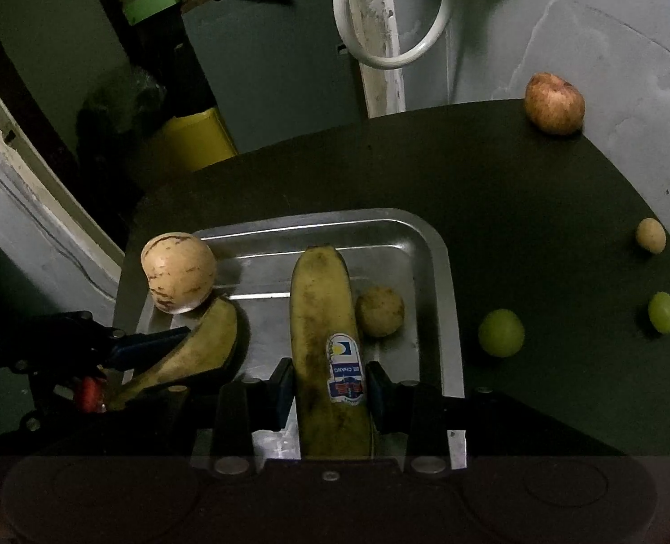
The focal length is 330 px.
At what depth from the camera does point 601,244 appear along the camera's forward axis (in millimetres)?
191

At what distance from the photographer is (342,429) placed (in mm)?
116

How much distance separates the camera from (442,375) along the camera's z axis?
15.5 cm

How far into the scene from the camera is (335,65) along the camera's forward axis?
837mm

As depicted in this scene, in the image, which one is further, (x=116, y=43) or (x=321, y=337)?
(x=116, y=43)

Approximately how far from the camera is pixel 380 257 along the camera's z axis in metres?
0.216

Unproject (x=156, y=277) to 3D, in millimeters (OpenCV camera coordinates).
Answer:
(-108, 2, 184)

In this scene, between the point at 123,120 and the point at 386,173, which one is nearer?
the point at 386,173

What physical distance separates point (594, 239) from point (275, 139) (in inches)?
36.95

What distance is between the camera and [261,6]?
638mm

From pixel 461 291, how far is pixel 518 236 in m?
0.064

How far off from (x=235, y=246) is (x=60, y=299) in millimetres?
860

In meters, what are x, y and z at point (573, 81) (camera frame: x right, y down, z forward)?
(0.249, -0.204, 0.243)

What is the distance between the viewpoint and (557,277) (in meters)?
0.186

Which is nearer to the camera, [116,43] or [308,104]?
[308,104]

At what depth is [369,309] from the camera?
0.554 feet

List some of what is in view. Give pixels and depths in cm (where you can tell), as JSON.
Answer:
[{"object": "apple", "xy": [553, 103], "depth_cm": 23.0}, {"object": "small brown fruit", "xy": [379, 310], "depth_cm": 16.8}, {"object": "metal tray", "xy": [434, 256], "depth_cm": 19.2}, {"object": "small tan fruit", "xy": [650, 235]}, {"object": "stickered banana", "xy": [322, 320], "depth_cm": 14.1}, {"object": "dark desk", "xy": [484, 212], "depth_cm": 22.5}]

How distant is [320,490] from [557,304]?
0.628ft
